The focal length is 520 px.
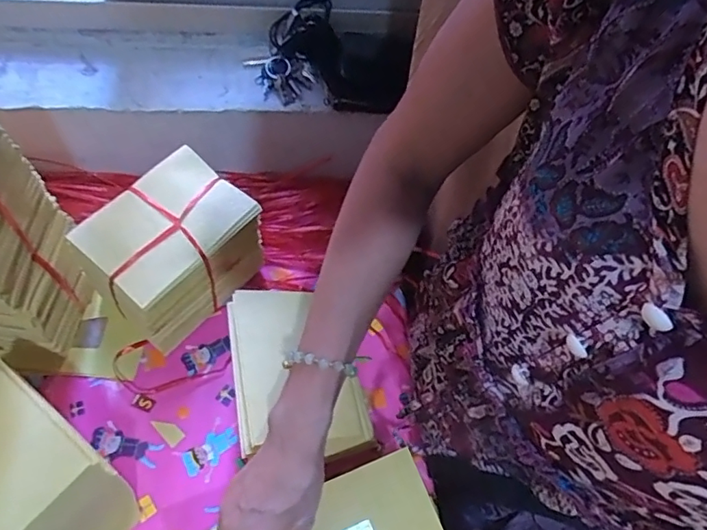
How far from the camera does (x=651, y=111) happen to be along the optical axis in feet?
0.67

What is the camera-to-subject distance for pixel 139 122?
2.154 feet

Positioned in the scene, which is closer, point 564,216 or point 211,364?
point 564,216

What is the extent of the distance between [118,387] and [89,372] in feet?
0.14

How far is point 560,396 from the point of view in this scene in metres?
0.27

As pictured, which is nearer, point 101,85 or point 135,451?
point 135,451

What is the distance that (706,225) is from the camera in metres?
0.18

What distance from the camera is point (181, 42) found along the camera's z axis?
0.68m

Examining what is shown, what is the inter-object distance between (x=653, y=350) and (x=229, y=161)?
61.5 cm

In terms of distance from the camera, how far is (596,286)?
0.769 ft

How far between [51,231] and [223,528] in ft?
1.16

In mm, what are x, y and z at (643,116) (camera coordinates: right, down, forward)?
(115, -59, 208)

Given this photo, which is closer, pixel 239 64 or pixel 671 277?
pixel 671 277

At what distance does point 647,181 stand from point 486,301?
5.25 inches

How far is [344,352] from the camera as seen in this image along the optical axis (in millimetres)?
401

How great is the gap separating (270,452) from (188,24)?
1.784 feet

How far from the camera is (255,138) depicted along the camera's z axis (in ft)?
2.25

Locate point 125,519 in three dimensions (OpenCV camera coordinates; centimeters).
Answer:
(-22.4, 25.0, 51.5)

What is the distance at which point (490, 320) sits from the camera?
1.065 feet

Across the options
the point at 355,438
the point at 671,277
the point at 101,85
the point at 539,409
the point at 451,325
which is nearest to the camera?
the point at 671,277

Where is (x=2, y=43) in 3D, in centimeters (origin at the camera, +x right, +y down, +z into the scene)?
(-44.7, -28.2, 66.9)

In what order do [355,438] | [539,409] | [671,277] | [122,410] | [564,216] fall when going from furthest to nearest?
[122,410] → [355,438] → [539,409] → [564,216] → [671,277]

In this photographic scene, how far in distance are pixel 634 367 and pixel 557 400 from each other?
0.202ft
